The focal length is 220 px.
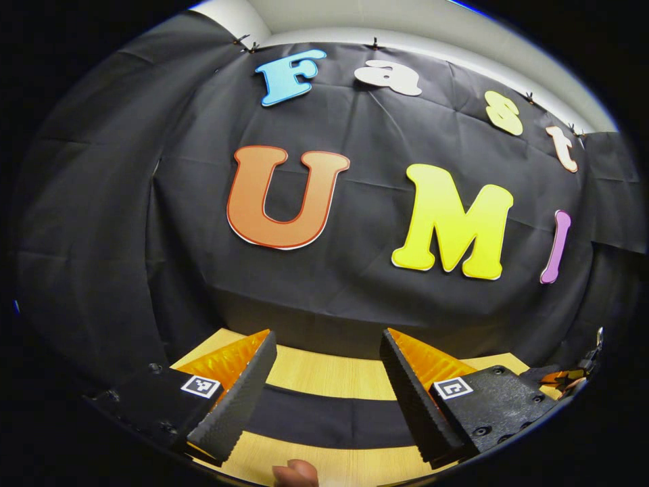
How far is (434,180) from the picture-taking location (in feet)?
1.550

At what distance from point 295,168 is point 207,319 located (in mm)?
567

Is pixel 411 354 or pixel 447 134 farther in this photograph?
pixel 447 134

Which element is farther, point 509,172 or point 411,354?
point 509,172

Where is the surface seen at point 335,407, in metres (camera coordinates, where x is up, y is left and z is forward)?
(-0.387, -0.017, 0.327)

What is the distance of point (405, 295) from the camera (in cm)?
49.1

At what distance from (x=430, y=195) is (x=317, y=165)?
29.2cm

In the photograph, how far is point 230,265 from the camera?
51.9 centimetres

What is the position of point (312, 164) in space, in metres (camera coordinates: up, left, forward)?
(0.219, 0.031, 0.498)

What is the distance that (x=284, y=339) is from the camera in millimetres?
550

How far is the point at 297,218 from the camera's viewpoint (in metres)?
0.503

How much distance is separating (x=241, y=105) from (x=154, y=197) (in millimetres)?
418

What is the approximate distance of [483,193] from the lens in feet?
1.499

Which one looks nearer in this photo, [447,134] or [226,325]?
[447,134]

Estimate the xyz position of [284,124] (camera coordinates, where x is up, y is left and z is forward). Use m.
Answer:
(0.376, 0.114, 0.511)

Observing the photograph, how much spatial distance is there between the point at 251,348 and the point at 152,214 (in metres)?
0.656

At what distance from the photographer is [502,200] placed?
1.472ft

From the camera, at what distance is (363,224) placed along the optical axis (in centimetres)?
49.5

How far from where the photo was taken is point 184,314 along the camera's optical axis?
0.562 metres

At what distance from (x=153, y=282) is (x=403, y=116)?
3.069 feet

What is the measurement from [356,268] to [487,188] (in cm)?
44.4
